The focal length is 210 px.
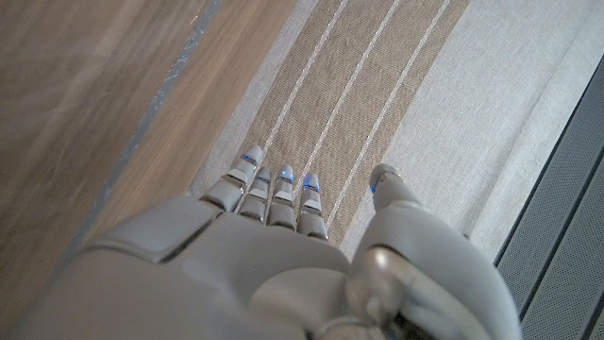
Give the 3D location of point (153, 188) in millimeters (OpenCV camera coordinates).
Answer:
(-230, 15, 316)

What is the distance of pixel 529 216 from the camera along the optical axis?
661 mm

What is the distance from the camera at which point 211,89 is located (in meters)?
0.324

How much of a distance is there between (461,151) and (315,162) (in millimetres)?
409

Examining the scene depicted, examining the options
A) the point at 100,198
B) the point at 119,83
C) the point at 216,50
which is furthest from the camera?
the point at 216,50

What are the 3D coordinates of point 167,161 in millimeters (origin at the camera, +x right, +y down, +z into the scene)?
(-207, -21, 313)

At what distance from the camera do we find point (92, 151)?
179mm

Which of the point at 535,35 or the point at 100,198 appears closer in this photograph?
the point at 100,198

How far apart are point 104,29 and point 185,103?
14.0cm

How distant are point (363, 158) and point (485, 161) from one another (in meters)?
0.360

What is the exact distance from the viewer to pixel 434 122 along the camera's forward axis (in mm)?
557

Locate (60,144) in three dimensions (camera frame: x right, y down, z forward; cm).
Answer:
(-17.6, -2.2, 15.0)

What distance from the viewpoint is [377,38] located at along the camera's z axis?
524mm

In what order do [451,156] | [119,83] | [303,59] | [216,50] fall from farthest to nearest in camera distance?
[451,156], [303,59], [216,50], [119,83]

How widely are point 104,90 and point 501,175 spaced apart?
2.740ft

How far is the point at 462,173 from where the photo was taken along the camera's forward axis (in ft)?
1.894

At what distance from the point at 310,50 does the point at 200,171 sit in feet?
1.208

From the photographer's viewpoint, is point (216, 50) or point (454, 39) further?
point (454, 39)

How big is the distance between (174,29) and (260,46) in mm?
265

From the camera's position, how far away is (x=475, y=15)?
561mm

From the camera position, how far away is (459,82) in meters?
0.563

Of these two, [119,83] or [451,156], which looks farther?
[451,156]

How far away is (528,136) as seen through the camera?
1.985 feet
